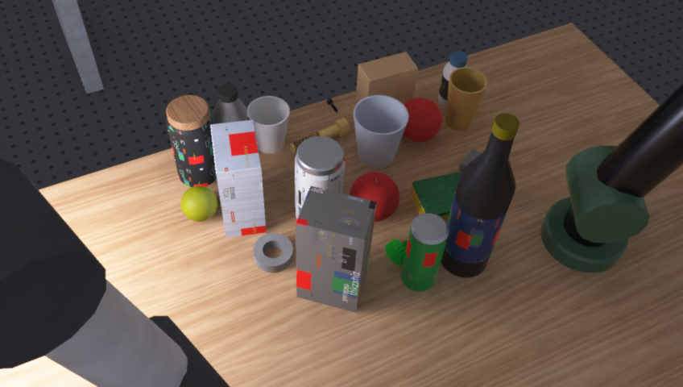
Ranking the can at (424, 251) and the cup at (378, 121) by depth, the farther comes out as the cup.
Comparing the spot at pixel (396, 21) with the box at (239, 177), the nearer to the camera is the box at (239, 177).
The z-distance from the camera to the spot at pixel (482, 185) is 90.6 centimeters.
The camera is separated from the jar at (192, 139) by 105.0 centimeters.
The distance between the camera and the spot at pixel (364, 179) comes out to 108.3 centimeters.
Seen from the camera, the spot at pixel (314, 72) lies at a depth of 258.9 centimeters.
